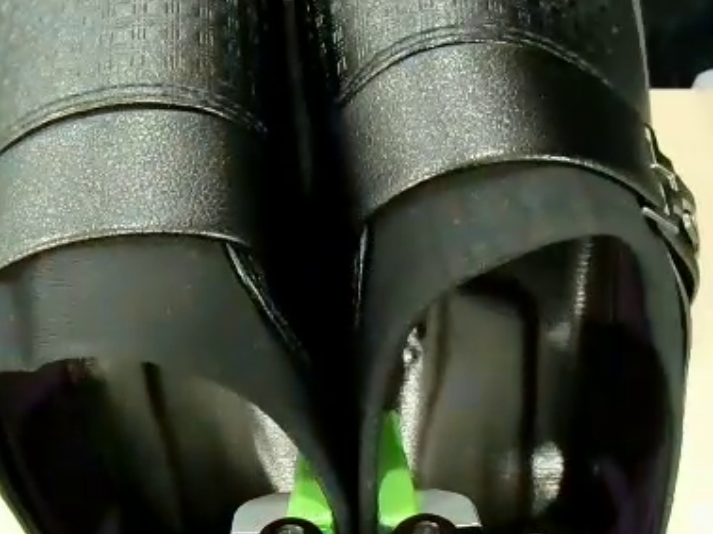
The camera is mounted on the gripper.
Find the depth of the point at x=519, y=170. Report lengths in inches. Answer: about 4.5 inches
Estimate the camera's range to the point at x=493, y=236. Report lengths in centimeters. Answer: about 11.1 centimeters
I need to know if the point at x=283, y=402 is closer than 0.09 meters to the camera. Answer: no
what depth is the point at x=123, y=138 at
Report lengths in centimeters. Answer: about 11.6 centimeters
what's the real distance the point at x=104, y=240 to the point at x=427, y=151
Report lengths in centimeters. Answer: about 5.7 centimeters
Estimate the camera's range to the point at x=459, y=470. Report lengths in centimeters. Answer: about 15.6 centimeters
